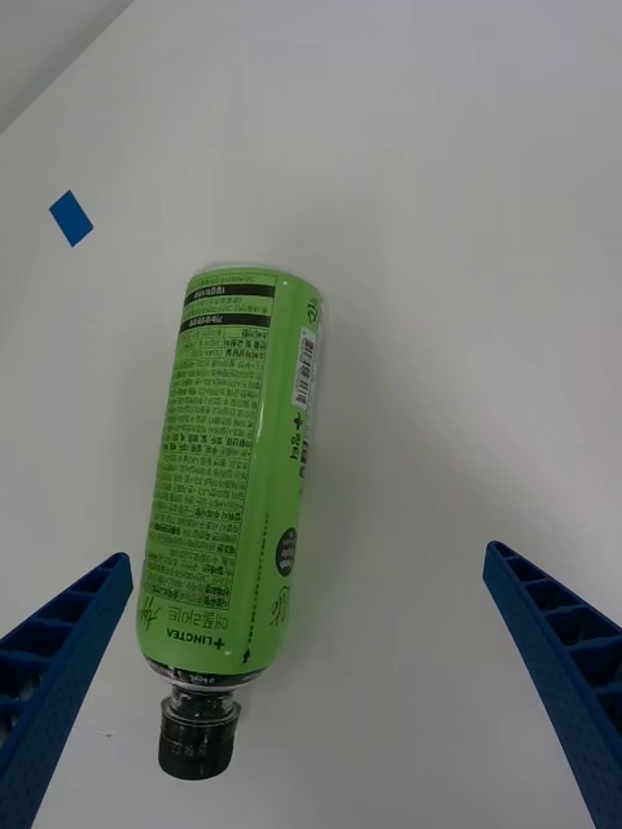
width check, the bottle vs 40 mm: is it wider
Yes
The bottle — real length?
202 mm
